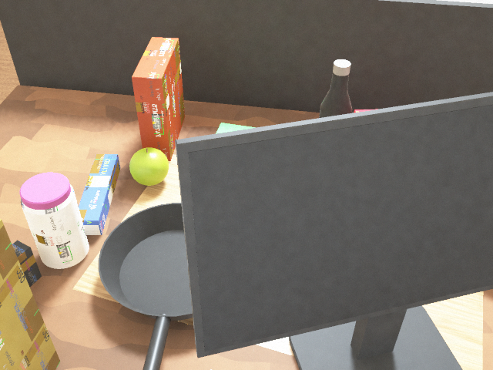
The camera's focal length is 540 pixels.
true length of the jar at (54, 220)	6.3 inches
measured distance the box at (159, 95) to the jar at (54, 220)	12.6 inches
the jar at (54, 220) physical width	3.1 inches
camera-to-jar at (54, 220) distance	32.2 inches
